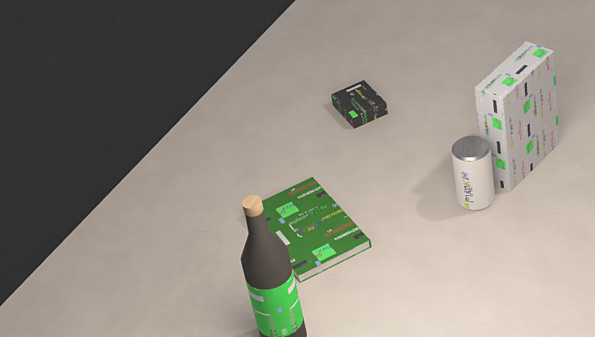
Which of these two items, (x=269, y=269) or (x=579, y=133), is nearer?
(x=269, y=269)

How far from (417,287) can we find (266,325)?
0.275 m

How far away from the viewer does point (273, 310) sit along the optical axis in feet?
7.573

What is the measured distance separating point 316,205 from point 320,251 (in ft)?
0.394

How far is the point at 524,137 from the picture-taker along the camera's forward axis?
8.364 ft

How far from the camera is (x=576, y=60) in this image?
283.4cm

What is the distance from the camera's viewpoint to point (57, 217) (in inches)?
157.99

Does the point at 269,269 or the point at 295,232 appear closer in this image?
the point at 269,269

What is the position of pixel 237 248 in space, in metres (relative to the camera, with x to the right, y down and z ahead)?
(-0.106, 0.140, 2.582)

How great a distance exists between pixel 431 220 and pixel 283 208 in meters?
0.266

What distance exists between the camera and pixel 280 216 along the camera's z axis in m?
2.600

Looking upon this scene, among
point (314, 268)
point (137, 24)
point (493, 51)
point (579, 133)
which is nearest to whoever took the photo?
point (314, 268)

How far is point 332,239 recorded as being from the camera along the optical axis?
253.4 cm

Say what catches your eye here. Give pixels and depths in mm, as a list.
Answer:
- book (313,229): 2561 mm

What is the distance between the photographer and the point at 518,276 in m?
2.423

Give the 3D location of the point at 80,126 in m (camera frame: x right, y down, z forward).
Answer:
(-0.639, -0.123, 4.311)

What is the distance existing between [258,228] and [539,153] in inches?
25.07

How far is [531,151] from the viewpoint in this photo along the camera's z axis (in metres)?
2.586
